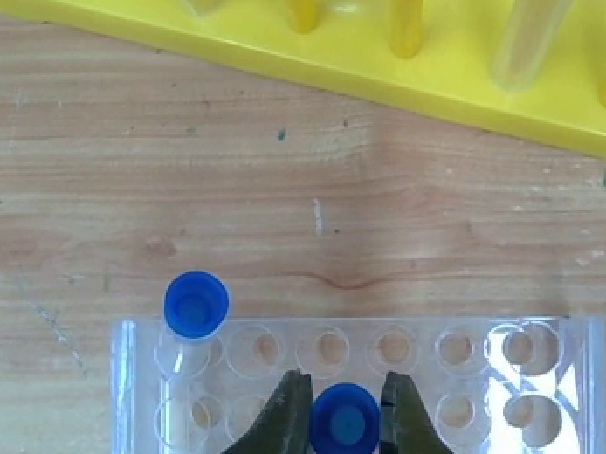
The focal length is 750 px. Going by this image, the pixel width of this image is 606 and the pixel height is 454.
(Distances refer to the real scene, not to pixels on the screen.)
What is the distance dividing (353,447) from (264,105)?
14.5 centimetres

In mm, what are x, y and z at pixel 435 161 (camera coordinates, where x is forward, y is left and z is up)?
(237, -42, 20)

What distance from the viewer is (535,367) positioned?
0.732 feet

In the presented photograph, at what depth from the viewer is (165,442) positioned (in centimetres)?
23.5

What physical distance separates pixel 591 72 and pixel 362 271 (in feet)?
0.30

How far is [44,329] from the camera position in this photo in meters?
0.25

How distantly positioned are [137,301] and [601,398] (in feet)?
0.49

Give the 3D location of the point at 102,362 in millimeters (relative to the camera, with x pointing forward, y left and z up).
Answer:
(242, 63, -43)

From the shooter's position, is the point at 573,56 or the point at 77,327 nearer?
the point at 573,56

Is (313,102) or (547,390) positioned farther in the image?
(313,102)

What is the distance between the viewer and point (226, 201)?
24.5 centimetres

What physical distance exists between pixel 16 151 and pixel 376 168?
11.7 centimetres

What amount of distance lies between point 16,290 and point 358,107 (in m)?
0.12

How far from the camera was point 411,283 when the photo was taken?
0.23m

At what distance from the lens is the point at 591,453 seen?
0.22m

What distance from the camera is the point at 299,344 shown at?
0.768ft

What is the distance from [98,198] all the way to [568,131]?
0.487 feet

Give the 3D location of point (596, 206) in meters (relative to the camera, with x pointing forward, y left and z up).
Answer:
(0.228, -0.092, 0.006)

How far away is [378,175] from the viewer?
23.9 centimetres

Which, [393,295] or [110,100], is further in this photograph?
[110,100]

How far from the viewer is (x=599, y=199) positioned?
228 mm
